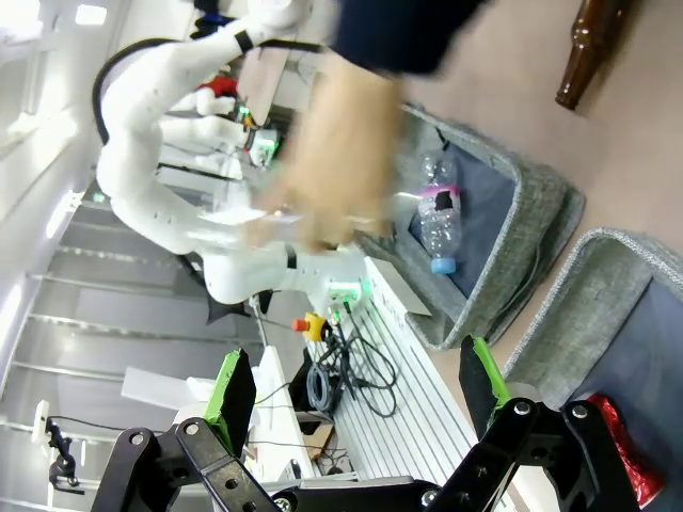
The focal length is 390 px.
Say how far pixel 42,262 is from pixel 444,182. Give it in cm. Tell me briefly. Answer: It comes to 374.2 cm.
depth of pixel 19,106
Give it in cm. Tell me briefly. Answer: Depth: 197.2 cm.
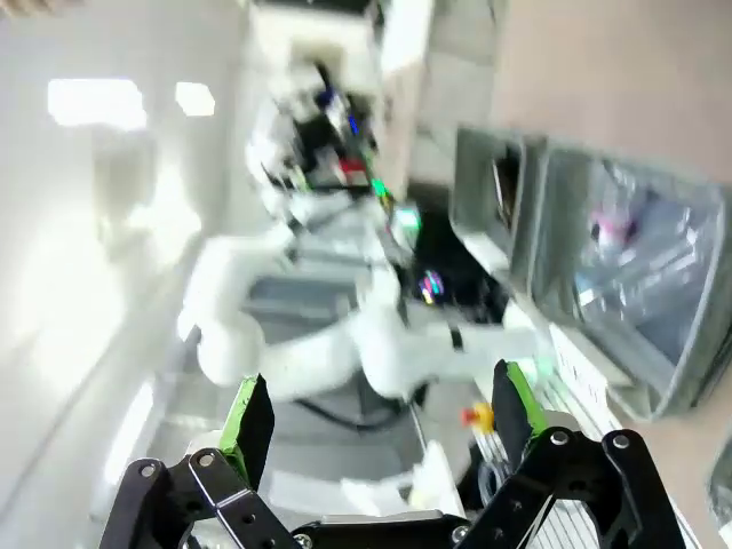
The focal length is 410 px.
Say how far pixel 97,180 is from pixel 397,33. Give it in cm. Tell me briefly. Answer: It comes to 203.2 cm.
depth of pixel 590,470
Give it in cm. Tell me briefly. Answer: Depth: 9.6 cm.
